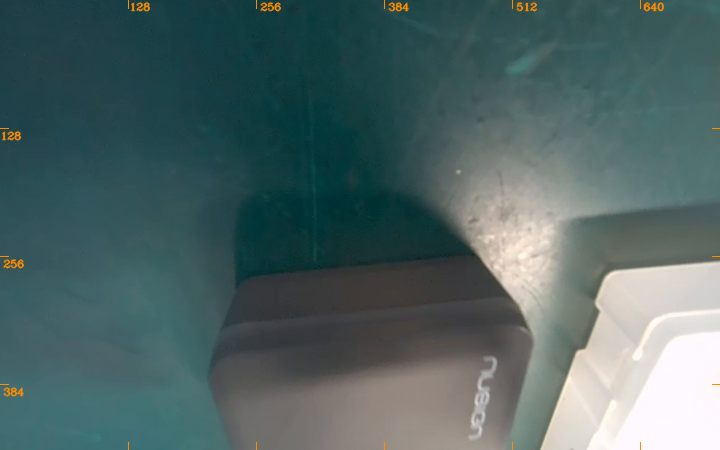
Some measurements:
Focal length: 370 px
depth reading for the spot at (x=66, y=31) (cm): 6.9
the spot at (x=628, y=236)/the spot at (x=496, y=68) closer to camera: spot at (x=496, y=68)
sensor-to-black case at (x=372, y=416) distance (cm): 8.3
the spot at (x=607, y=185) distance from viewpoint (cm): 9.1
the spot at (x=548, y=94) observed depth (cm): 8.0
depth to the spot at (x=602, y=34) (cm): 7.5
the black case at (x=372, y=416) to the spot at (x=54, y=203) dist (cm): 8.1
